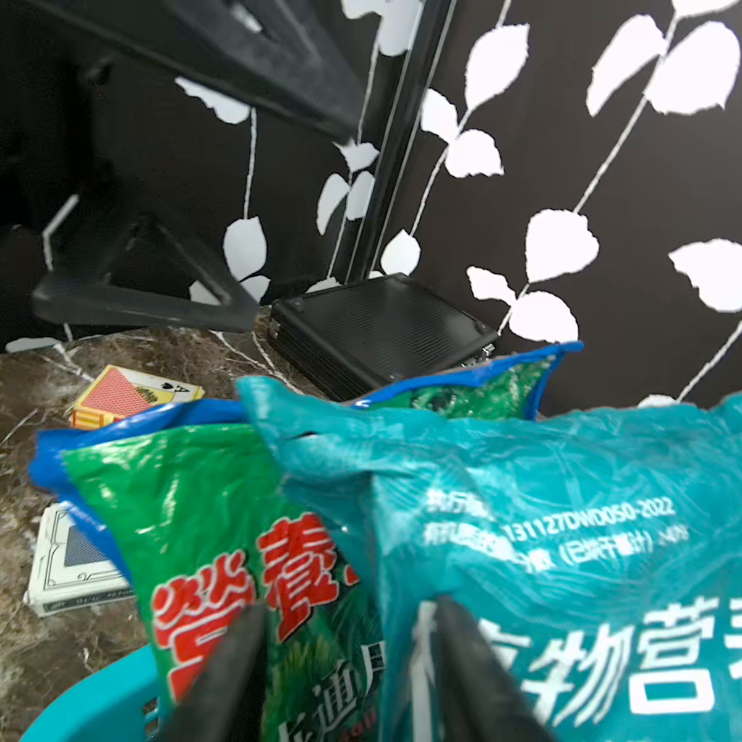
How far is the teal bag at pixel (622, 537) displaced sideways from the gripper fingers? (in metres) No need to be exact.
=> For the teal bag at pixel (622, 537): 0.06 metres to the right.
